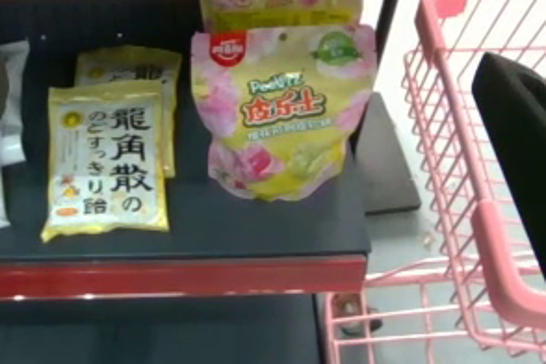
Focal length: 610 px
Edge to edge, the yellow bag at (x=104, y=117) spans 12.2 cm.
